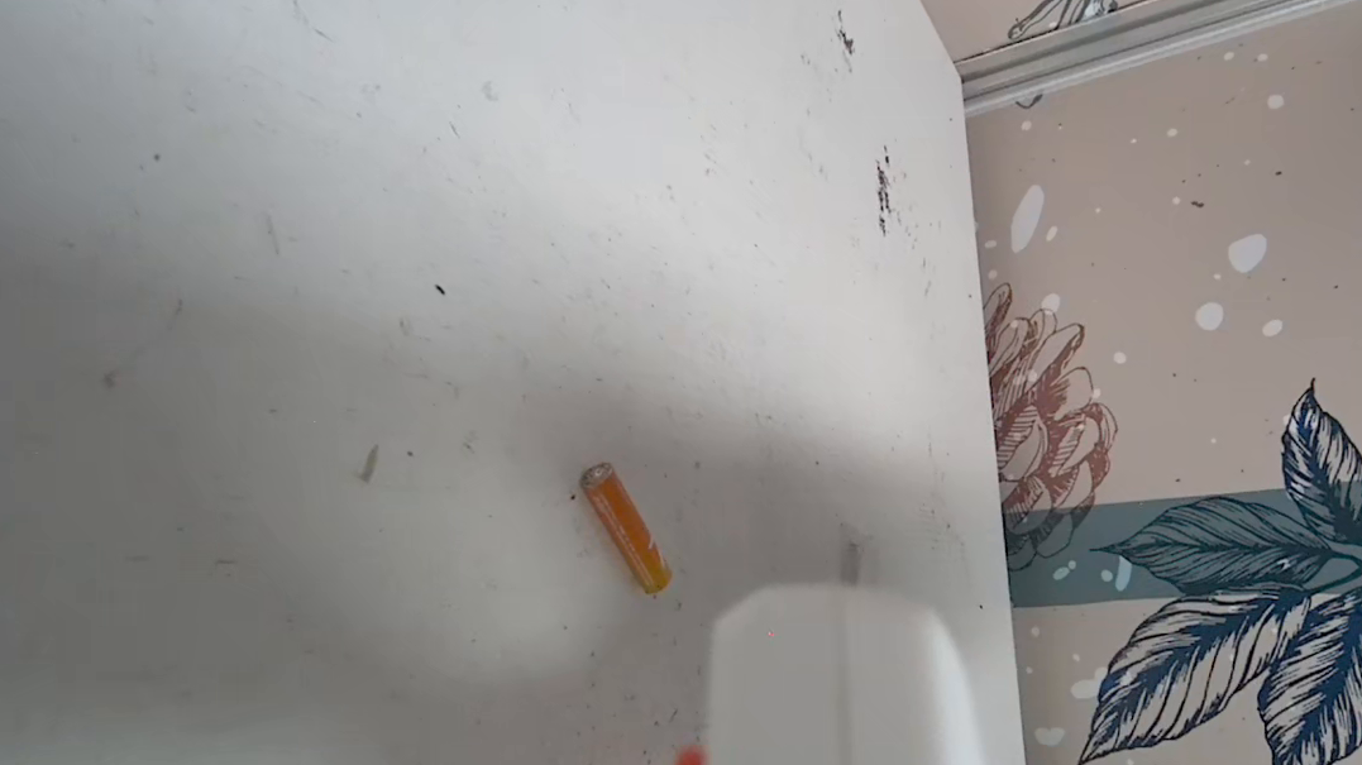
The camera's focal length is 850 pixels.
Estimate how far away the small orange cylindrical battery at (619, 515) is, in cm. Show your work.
Real size: about 4.4 cm
Edge pixels: (589, 467), (664, 586)
Size in pixels = sqrt((664 - 589)^2 + (586 - 467)^2) = 141 px
Depth = focal length * real size / size in pixels = 850 * 4.4 / 141 = 26.5 cm
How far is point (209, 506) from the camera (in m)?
0.156
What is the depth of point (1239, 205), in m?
0.778
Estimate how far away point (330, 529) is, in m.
0.178
